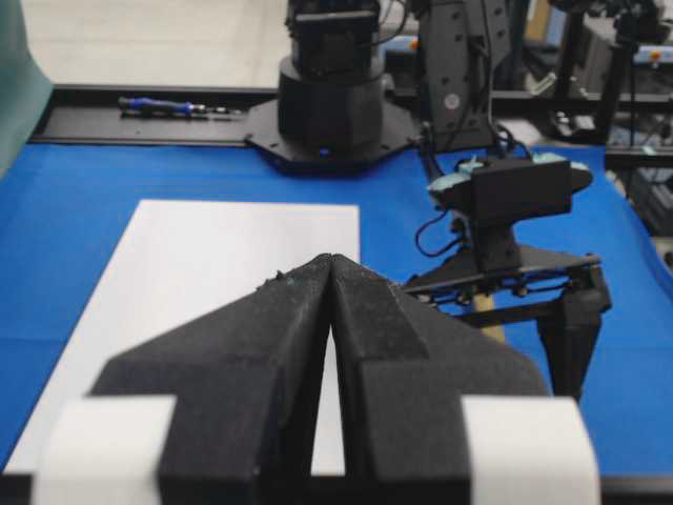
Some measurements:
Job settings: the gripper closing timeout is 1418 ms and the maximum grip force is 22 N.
Operator: How far away from the viewer does the spot at (43, 41) sit in millimetres?
Robot: 3080 millimeters
Operator: The black rail at (127, 122) and the spot at (652, 73): which one is nearer to the camera?
Robot: The black rail at (127, 122)
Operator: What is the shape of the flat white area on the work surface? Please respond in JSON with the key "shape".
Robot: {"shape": "rectangle"}
Operator: What's the distance from my viewpoint to the spot at (451, 335) in millimetres?
Robot: 74 millimeters
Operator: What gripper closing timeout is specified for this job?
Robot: 1418 ms
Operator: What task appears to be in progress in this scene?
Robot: A second robotic arm appears to be gripping a yellowish object at the right of the work surface.
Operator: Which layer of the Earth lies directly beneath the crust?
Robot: The mantle lies directly beneath the Earth's crust.
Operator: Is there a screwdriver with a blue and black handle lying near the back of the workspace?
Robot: Yes, a screwdriver with a blue and black handle is lying near the back.
